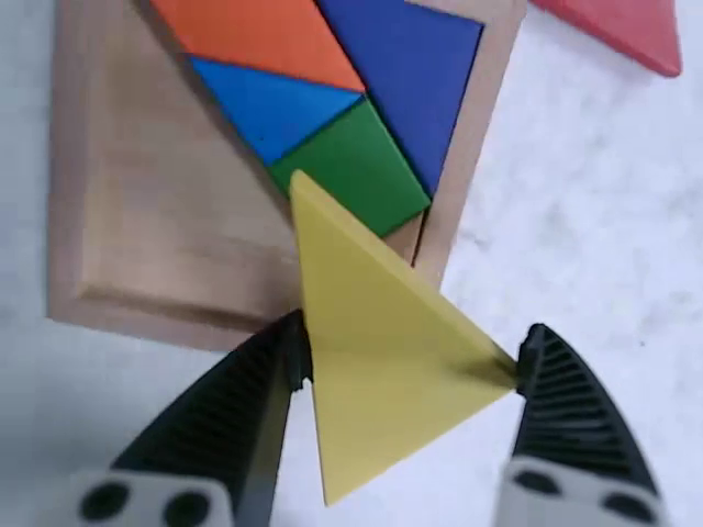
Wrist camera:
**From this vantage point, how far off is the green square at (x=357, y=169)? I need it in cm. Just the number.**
14.5

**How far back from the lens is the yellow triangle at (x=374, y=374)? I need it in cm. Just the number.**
12.6

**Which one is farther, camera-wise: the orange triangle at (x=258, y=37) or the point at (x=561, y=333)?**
point at (x=561, y=333)

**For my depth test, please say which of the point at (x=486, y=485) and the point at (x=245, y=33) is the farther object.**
point at (x=486, y=485)

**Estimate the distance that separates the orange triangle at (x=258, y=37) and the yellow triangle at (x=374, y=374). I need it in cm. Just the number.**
9.5

